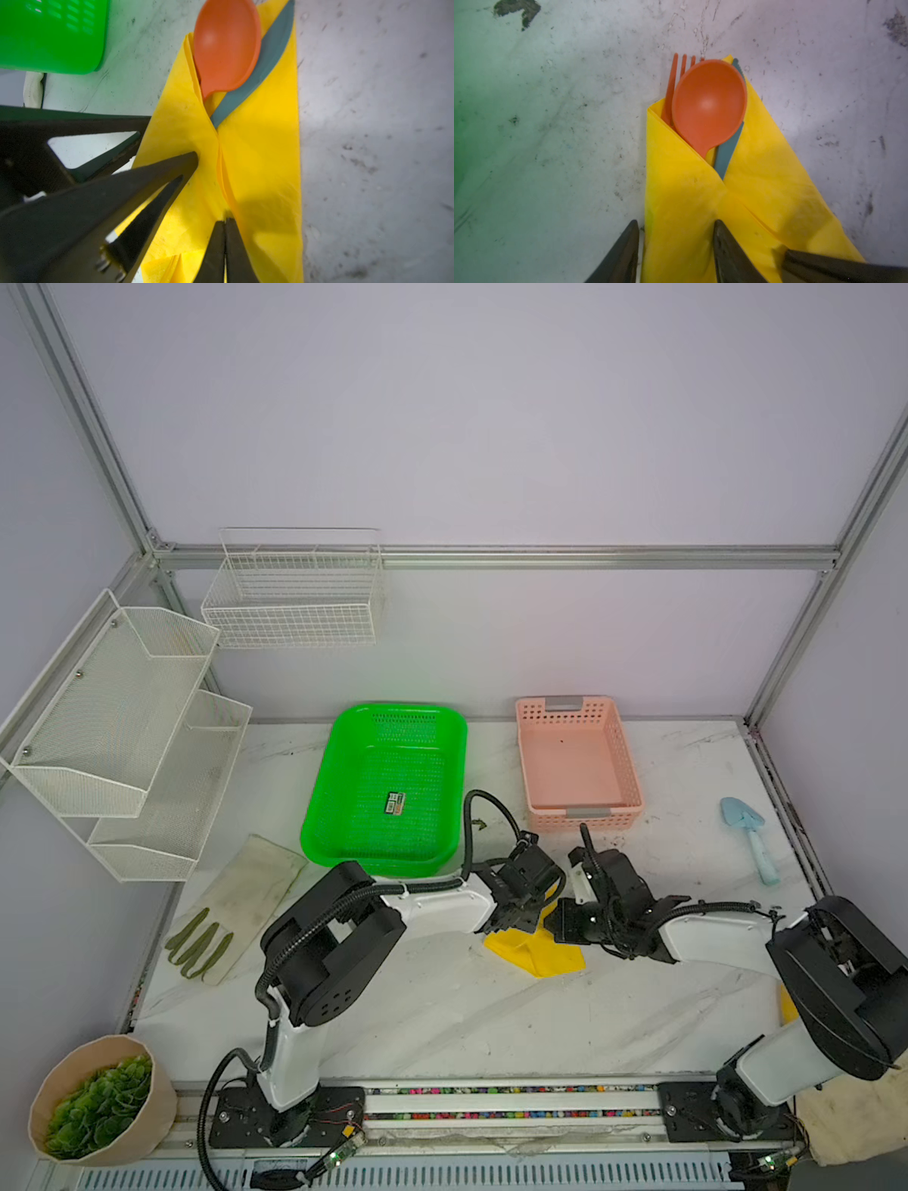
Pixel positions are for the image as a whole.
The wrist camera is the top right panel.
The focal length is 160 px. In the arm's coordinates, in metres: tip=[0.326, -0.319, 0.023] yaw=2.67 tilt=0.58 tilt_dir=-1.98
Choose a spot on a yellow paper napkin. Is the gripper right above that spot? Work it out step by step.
Yellow paper napkin: pixel (682, 195)
Going straight down, the gripper lands at: (675, 231)
Gap right in the image ~ 0.004 m
Gap up in the image ~ 0.021 m
Image right, in the arm's axes = (cos(yaw), sin(yaw)) = (cos(2.67), sin(2.67)) = (-0.891, 0.454)
Image up, in the arm's axes = (-sin(yaw), cos(yaw)) = (-0.454, -0.891)
Move = gap right * image right + gap up * image up = 0.004 * (-0.891, 0.454) + 0.021 * (-0.454, -0.891) = (-0.013, -0.017) m
New position = tip + move = (0.326, -0.319) + (-0.013, -0.017) = (0.313, -0.336) m
Length of the move = sqrt((-0.013)**2 + (-0.017)**2) = 0.021 m
Lined up (within 0.02 m)? 0.021 >= 0.02, so no
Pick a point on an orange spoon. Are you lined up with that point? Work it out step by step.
Orange spoon: pixel (709, 105)
Going straight down, the gripper lands at: (675, 231)
Gap right in the image ~ 0.020 m
Gap up in the image ~ 0.069 m
Image right, in the arm's axes = (cos(yaw), sin(yaw)) = (cos(2.67), sin(2.67)) = (-0.891, 0.454)
Image up, in the arm's axes = (-sin(yaw), cos(yaw)) = (-0.454, -0.891)
Move = gap right * image right + gap up * image up = 0.020 * (-0.891, 0.454) + 0.069 * (-0.454, -0.891) = (-0.049, -0.052) m
New position = tip + move = (0.326, -0.319) + (-0.049, -0.052) = (0.277, -0.371) m
Length of the move = sqrt((-0.049)**2 + (-0.052)**2) = 0.071 m
Lined up (within 0.02 m)? 0.071 >= 0.02, so no
